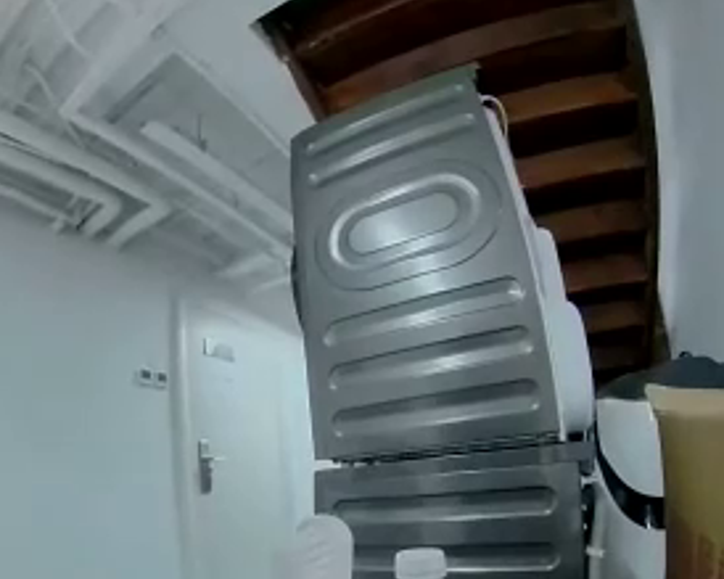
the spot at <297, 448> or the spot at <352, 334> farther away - The spot at <297, 448>
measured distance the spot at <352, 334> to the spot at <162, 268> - 2.04 m
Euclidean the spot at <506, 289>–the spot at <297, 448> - 2.71 m
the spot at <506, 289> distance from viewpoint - 0.71 m
